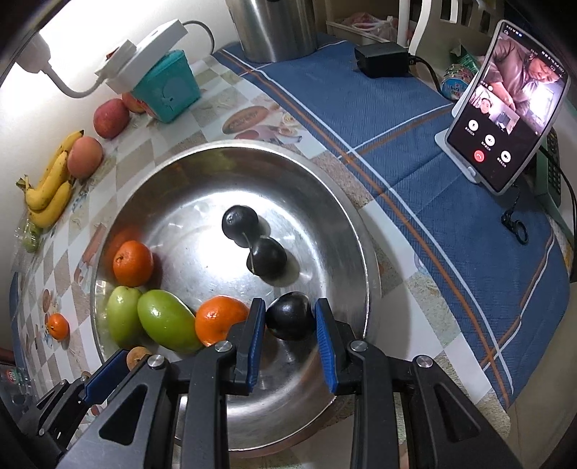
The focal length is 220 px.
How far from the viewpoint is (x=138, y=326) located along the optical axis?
138mm

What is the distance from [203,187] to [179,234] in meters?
0.047

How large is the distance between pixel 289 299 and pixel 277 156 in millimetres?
98

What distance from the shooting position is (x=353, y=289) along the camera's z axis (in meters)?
0.122

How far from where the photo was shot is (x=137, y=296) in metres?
0.143

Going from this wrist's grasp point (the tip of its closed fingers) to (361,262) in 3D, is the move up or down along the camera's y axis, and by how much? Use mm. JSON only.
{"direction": "up", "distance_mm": 28}

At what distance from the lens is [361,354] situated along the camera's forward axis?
7.3 centimetres

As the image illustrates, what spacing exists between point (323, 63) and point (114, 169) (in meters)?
0.336

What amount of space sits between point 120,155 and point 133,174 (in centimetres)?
8.0

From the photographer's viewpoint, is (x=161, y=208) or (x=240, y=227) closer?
(x=240, y=227)

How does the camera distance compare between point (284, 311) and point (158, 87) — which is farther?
point (158, 87)

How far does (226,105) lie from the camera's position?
22.4cm

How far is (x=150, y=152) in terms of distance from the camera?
22.4 centimetres

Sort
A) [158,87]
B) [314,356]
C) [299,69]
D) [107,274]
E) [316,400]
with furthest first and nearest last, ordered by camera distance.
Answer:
1. [299,69]
2. [158,87]
3. [107,274]
4. [314,356]
5. [316,400]

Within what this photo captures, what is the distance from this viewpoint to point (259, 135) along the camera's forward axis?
19.7 cm

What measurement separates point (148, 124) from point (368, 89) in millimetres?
316

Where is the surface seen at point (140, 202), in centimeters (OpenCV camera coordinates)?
(-13.6, -4.2, 16.9)

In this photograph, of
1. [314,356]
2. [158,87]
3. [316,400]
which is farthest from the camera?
[158,87]

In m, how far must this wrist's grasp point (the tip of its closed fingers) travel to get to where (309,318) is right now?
0.018

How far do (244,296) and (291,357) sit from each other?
5.5cm

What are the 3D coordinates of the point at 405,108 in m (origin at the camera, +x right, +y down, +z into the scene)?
(0.132, -0.157, 0.186)

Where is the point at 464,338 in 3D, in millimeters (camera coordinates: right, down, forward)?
(134, 68, 116)

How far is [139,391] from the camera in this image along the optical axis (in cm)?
4.9

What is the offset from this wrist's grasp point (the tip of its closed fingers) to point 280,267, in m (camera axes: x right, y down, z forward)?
(-0.006, -0.024, 0.014)

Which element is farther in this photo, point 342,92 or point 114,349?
point 342,92

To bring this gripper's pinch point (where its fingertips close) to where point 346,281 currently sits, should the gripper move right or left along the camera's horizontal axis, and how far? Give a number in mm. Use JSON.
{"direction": "right", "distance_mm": 34}

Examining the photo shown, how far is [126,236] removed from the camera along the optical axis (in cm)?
16.9
